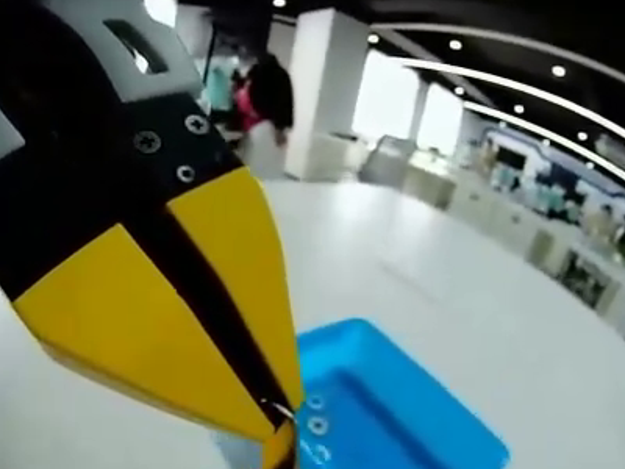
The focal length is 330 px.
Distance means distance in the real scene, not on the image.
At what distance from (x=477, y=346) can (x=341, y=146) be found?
3.465m

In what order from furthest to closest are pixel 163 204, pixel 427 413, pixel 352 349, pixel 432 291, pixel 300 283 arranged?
pixel 432 291 > pixel 300 283 > pixel 352 349 > pixel 427 413 > pixel 163 204

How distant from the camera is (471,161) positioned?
4495 mm

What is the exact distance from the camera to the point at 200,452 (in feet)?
0.576

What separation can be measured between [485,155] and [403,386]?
5.047 meters

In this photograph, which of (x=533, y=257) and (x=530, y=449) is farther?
(x=533, y=257)

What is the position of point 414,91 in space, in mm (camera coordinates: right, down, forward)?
(1688, -2425, 4941)

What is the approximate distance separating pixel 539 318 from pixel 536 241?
7.266ft

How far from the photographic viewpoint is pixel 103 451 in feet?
0.500

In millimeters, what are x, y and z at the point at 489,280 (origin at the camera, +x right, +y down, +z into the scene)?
(361, 75, 600)

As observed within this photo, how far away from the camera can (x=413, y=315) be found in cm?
40.8

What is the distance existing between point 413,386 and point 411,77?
556.9 cm

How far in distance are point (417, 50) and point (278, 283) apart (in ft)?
17.580

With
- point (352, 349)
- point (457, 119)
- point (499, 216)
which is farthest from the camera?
point (457, 119)

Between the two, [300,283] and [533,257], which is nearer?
[300,283]

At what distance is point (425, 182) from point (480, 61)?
2623mm

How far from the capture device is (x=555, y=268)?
300.8 cm

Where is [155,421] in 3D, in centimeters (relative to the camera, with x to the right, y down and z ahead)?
(-11.2, 12.9, 18.9)

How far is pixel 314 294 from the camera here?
40.1 cm

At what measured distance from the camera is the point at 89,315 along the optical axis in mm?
39

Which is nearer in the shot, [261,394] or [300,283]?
[261,394]

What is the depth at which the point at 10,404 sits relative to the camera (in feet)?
0.495

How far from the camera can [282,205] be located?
70.6 cm
